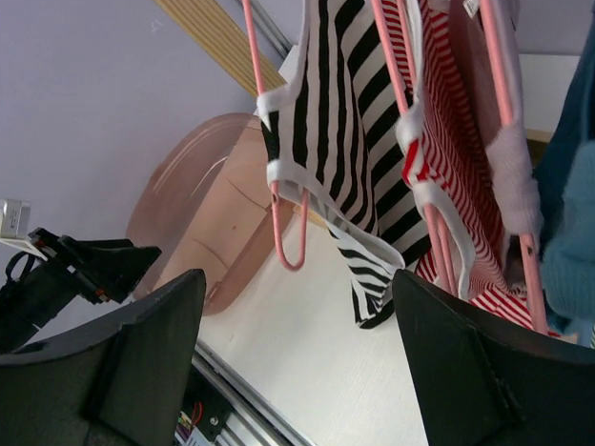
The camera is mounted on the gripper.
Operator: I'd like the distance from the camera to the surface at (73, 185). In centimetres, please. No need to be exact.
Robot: Somewhere near 72 centimetres.
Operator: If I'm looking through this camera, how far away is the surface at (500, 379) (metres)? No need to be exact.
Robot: Approximately 0.07 metres.
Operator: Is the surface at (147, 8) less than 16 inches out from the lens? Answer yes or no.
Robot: No
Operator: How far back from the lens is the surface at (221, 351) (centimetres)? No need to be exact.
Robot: 70 centimetres, roughly.
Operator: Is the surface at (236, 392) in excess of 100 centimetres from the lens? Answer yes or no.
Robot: No
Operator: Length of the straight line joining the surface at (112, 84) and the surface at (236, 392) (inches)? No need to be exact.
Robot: Just about 24 inches.
